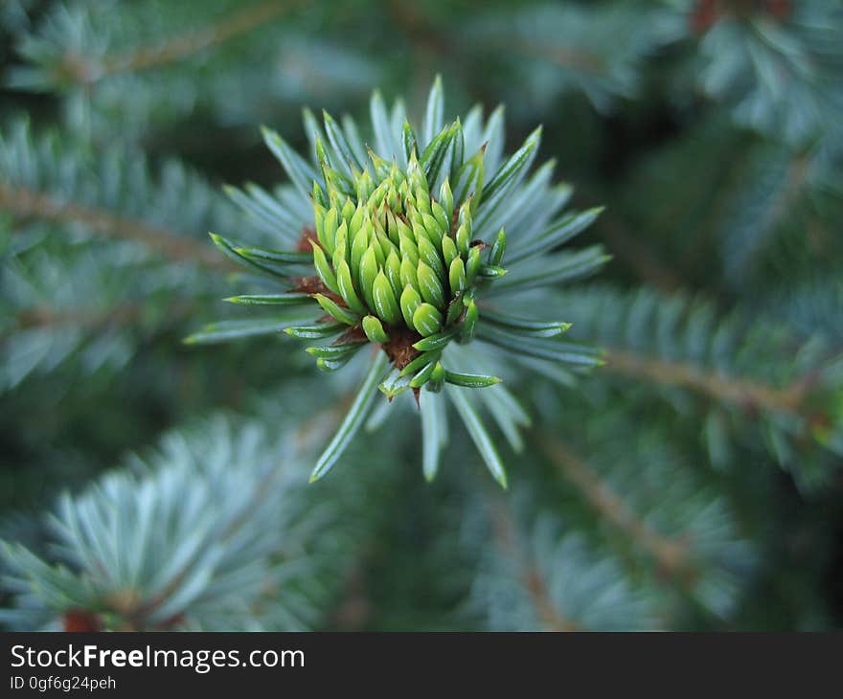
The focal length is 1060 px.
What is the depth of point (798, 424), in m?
0.140
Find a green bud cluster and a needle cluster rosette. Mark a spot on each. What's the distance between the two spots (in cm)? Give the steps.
Green bud cluster: pixel (398, 257), depth ≈ 10.5 cm
Needle cluster rosette: pixel (415, 266), depth ≈ 10.4 cm
Difference in the image plane ≈ 0.2 cm
Depth difference = 10.5 - 10.4 = 0.1 cm
Distance = √(difference in the image plane² + depth difference²) = √(0.2² + 0.1²) = 0.2 cm
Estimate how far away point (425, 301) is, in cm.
10.5
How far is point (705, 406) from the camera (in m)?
0.151
